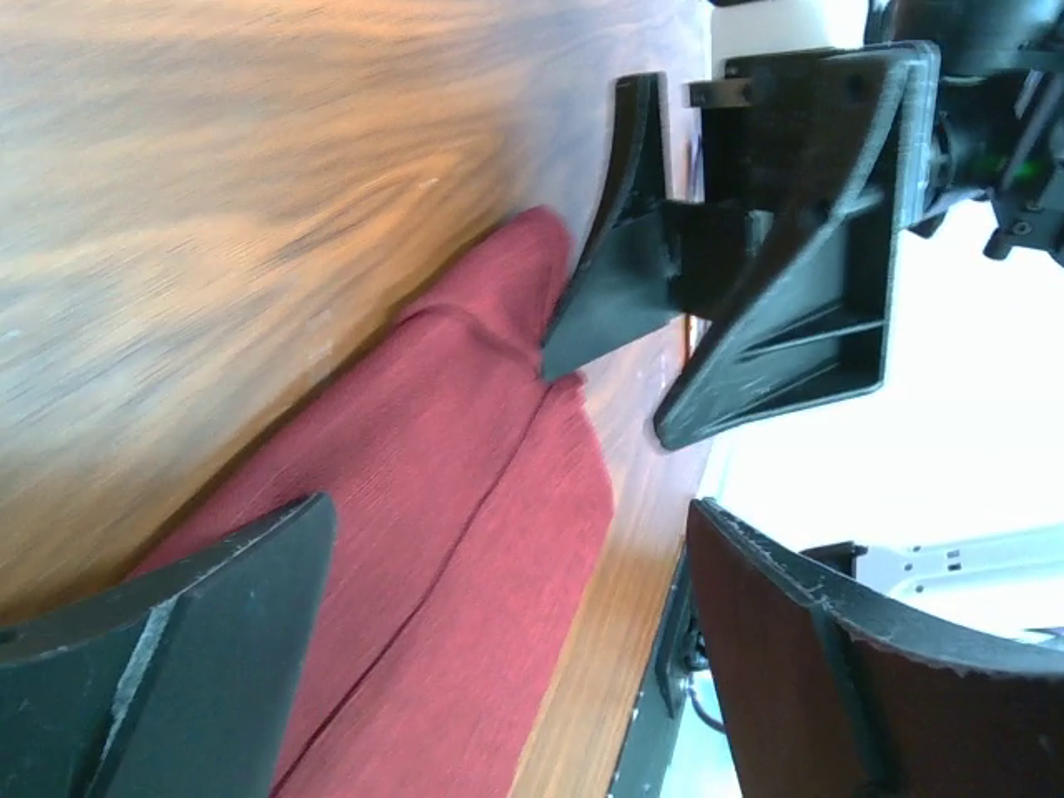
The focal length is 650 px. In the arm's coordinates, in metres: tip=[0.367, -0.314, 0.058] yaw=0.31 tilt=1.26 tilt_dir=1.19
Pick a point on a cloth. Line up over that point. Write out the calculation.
Cloth: pixel (459, 466)
Going straight down, the gripper lands at: (368, 497)
Error right in the picture ≈ 0.043 m
Error up in the picture ≈ 0.004 m
Picture right, in the arm's axes = (cos(yaw), sin(yaw)) = (cos(0.31), sin(0.31)) = (0.952, 0.305)
Picture up, in the arm's axes = (-sin(yaw), cos(yaw)) = (-0.305, 0.952)
Move = error right × picture right + error up × picture up = 0.043 × (0.952, 0.305) + 0.004 × (-0.305, 0.952) = (0.040, 0.017) m
New position = tip + move = (0.367, -0.314) + (0.040, 0.017) = (0.407, -0.297) m
Distance to move = √(0.040² + 0.017²) = 0.043 m
Already lined up (within 0.02 m)? 0.043 ≥ 0.02, so no
